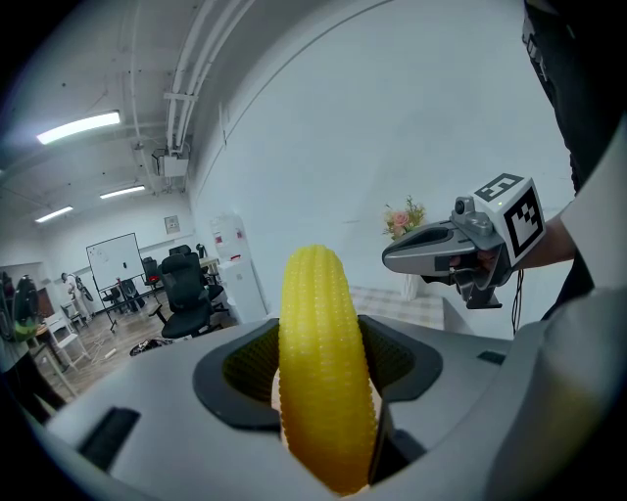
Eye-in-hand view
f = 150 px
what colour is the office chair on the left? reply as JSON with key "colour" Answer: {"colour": "black"}
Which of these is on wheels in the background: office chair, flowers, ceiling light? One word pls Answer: Chair
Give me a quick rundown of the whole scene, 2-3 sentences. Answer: A gripper in the foreground is holding a yellow corn cob upright, and a person on the right holds another grey handheld gripper with black and white markers on it. Behind them is a white wall with a bunch of flowers near a checked cloth. On the left is an open workspace with office chairs, a whiteboard and strip lights on the ceiling.
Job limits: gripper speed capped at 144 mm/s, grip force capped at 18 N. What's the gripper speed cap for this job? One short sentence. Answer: The gripper speed is capped at 144 mm/s.
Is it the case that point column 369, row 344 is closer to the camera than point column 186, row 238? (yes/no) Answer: yes
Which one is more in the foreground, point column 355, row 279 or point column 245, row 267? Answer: point column 355, row 279
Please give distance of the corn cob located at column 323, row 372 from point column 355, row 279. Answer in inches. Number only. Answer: 26.6
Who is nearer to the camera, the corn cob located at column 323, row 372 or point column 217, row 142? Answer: corn cob located at column 323, row 372
